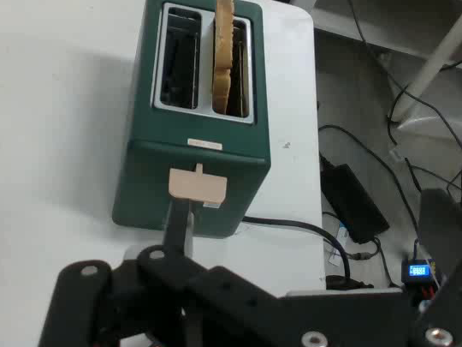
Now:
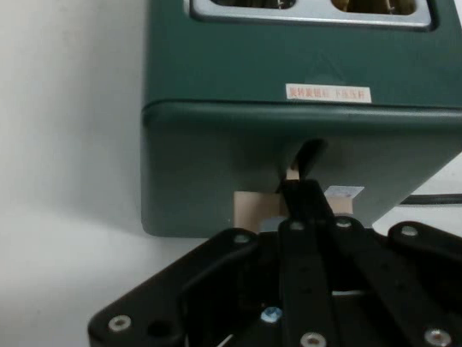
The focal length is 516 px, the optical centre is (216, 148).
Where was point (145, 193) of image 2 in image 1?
[119, 189]
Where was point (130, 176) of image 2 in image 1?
[106, 191]
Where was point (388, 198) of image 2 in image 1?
[239, 205]
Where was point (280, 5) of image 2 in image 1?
[192, 107]
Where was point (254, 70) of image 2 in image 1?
[175, 132]
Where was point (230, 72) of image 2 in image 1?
[165, 131]
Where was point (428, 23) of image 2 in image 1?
[252, 122]
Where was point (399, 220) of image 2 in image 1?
[256, 233]
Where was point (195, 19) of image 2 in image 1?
[154, 109]
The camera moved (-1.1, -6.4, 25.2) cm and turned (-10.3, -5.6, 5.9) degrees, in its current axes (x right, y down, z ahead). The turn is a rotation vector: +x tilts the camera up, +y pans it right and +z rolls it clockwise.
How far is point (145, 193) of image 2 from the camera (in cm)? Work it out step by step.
Match in image 1: (119, 189)
Lens distortion: small
Corrected for the turn = (119, 189) rotated by (10.3, 5.6, -5.9) degrees = (170, 103)
Parallax in y = 103 − 193 = -90 px
Pixels from centre = 103 − 148 = -45 px
Depth = (focal length × move down − pixels from centre × move ahead) / parallax = (516 × (-6.4) − (-45) × 25.2) / (-90) = (-3302.4 − (-1134)) / (-90) = -2168.4 / (-90) = 24.1 cm
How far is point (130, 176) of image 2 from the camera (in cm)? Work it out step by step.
Match in image 1: (106, 191)
Lens distortion: small
Corrected for the turn = (106, 191) rotated by (10.3, 5.6, -5.9) degrees = (158, 106)
Parallax in y = 106 − 176 = -70 px
Pixels from centre = 106 − 148 = -42 px
Depth = (focal length × move down − pixels from centre × move ahead) / parallax = (516 × (-6.4) − (-42) × 25.2) / (-70) = (-3302.4 − (-1058.4)) / (-70) = -2244 / (-70) = 32.1 cm
